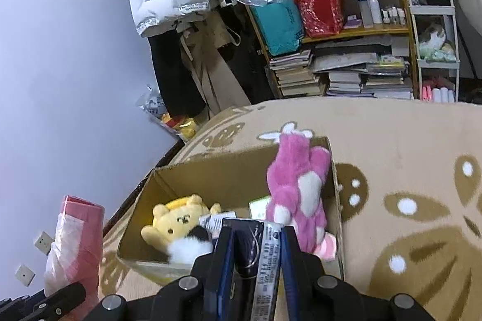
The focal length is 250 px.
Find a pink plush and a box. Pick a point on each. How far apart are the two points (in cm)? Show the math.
Pink plush: pixel (297, 172), depth ≈ 22.8 cm
Box: pixel (231, 179), depth ≈ 33.4 cm
Offset across the image ≈ 7.1 cm
Depth offset = 33.4 - 22.8 = 10.6 cm
Straight-line distance = √(offset across the image² + depth offset²) = √(7.1² + 10.6²) = 12.8 cm
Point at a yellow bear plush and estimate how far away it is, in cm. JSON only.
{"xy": [174, 218], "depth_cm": 30.9}
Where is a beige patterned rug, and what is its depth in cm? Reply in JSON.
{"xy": [464, 204], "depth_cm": 24.9}
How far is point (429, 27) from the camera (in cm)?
79.2
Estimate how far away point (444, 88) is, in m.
0.888
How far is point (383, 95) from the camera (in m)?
1.037
